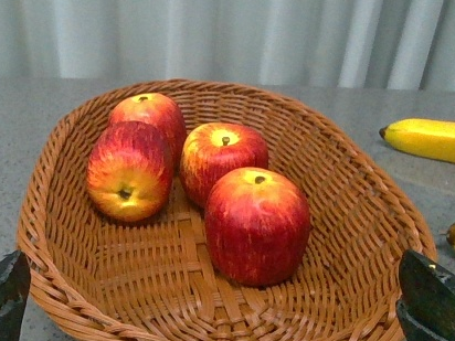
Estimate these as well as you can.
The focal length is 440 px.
### For grasp planning: is the width of the red-and-yellow apple at column 257, row 211 more than 0.04 m? Return JSON.
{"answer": true}

### Taking the red-yellow streaked apple at column 218, row 148 as the starting point, is the red-and-yellow apple at column 257, row 211 up or down in the frame? Return JSON.
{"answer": "down"}

